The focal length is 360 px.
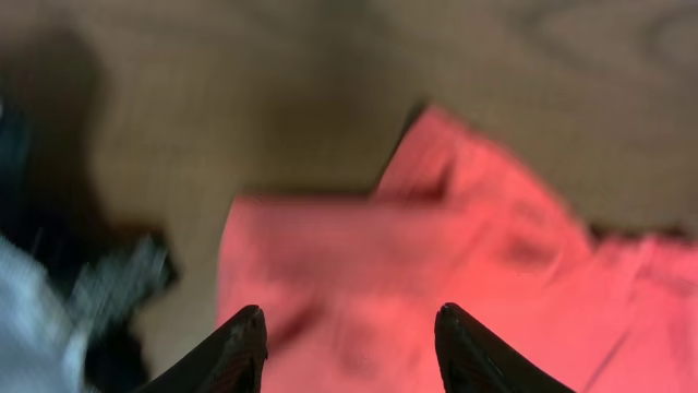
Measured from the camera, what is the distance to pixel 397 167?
0.211 metres

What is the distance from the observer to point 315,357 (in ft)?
0.639

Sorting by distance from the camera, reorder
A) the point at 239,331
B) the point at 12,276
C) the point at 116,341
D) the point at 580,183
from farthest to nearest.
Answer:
the point at 580,183, the point at 116,341, the point at 12,276, the point at 239,331

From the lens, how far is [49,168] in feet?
0.606

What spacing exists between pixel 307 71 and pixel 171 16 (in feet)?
0.271

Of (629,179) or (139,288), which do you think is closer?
(139,288)

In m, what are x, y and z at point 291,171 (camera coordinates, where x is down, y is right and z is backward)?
(-0.014, -0.034, -0.203)

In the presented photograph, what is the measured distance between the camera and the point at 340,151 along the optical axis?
0.684 feet

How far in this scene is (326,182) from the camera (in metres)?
0.205

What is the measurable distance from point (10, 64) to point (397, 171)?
217 mm

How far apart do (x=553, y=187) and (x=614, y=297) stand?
81 millimetres

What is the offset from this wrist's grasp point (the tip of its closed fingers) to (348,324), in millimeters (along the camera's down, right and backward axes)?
(38, -1, -104)

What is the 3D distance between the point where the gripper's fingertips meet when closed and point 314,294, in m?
0.107

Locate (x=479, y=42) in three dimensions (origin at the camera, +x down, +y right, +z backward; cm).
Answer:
(-10.0, 8.2, -22.8)

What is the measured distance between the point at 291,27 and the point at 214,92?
0.198 feet

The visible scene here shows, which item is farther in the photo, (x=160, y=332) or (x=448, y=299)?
(x=448, y=299)

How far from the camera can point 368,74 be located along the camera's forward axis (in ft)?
0.706

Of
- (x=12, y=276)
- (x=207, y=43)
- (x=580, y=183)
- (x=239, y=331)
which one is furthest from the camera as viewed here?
(x=580, y=183)

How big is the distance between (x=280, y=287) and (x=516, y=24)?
22.5 cm

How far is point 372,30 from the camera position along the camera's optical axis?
0.218m

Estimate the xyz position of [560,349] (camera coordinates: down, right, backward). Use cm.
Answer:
(9.4, 12.8, -21.6)

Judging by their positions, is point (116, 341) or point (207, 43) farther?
point (207, 43)

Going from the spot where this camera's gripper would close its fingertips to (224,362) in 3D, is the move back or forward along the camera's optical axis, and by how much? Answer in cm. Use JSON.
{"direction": "back", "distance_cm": 3.0}

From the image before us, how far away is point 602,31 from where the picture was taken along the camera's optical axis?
0.242 meters

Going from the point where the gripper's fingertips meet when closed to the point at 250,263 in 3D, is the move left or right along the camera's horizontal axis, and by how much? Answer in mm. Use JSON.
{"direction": "left", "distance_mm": 55}

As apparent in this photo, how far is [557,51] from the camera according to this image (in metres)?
0.236

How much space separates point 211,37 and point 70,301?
0.505ft
